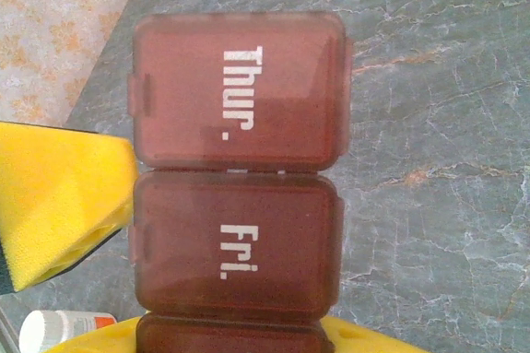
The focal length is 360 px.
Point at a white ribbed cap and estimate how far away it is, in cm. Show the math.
Position in the image: (41, 332)
Edge pixels: (19, 334), (63, 334)
Span in the image = 63 - 19 = 44 px
True span ≈ 4.1 cm
Depth = focal length × true span / span in the image = 360 × 4.1 / 44 = 33.5 cm
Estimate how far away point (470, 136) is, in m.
0.245
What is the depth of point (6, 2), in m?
0.551
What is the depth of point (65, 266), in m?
0.117
